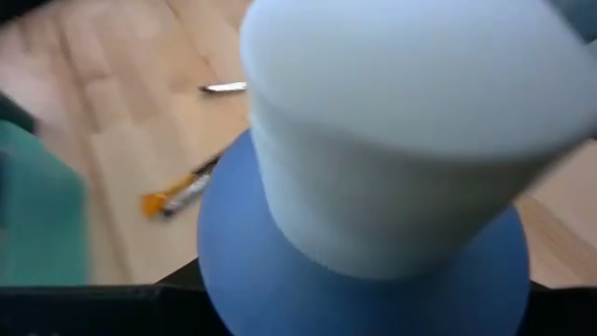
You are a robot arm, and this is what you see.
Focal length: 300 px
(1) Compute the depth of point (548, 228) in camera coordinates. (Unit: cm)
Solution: About 18.5 centimetres
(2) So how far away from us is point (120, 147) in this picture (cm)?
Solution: About 27.6 centimetres
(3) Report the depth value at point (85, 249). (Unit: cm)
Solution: About 23.3 centimetres
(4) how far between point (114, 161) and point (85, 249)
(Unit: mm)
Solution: About 79 millimetres
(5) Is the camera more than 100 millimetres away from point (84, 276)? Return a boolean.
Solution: True
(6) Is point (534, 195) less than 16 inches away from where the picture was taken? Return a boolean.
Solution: True
